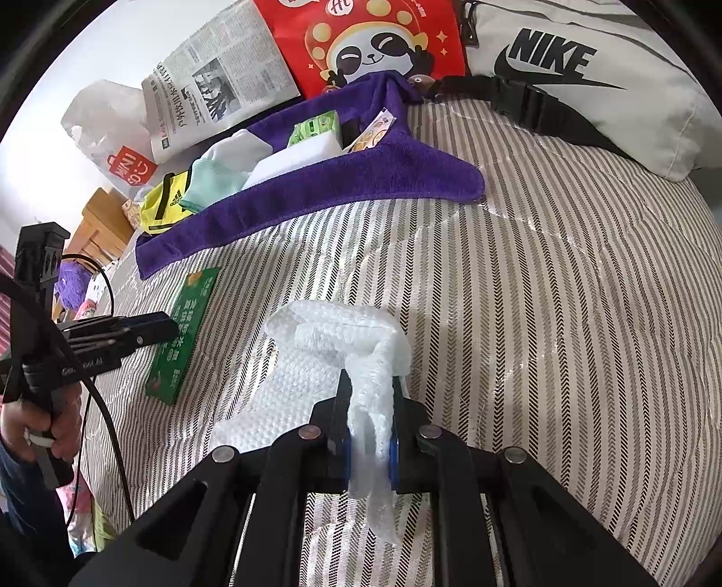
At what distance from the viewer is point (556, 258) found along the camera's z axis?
0.127 meters

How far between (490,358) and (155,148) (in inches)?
20.81

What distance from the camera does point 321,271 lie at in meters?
0.175

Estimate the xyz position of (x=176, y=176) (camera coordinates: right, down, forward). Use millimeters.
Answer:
(-235, -161, 254)

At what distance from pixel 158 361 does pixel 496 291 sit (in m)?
0.268

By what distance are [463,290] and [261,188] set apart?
16.6 cm

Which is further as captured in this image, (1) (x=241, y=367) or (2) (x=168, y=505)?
(1) (x=241, y=367)

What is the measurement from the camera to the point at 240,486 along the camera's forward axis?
0.062m

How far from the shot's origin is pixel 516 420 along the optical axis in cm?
9.9

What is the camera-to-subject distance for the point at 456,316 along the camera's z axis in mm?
132

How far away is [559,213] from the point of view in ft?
0.456

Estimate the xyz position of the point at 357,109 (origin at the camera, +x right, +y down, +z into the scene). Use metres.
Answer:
(-0.012, -0.240, 0.276)

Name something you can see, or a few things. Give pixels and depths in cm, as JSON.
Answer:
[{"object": "white cloth", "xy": [334, 342], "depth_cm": 13.0}, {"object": "green packet", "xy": [187, 329], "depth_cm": 19.8}]

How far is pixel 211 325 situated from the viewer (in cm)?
18.8

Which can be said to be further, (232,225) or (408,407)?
(232,225)

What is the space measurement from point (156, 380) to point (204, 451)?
0.095m

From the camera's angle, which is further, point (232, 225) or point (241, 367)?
point (232, 225)

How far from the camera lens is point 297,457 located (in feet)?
0.220
